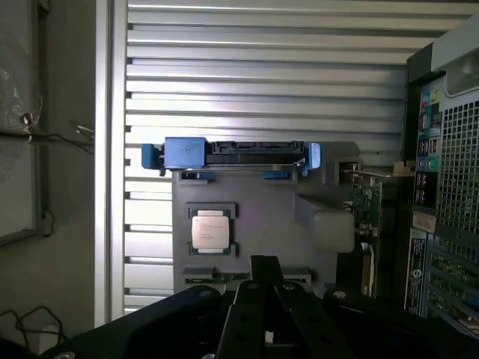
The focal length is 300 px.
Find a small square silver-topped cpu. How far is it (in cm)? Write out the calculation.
Pixel: (210, 229)
Endpoints: (191, 234), (228, 234)
Apparent span = 228 − 191 = 37 px
Actual span ≈ 4.2 cm
Distance from the camera = focal length × actual span ÷ apparent span = 300 × 4.2 ÷ 37 = 34.1 cm
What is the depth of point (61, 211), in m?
1.195
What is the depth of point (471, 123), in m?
0.249
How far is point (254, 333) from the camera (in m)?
0.078
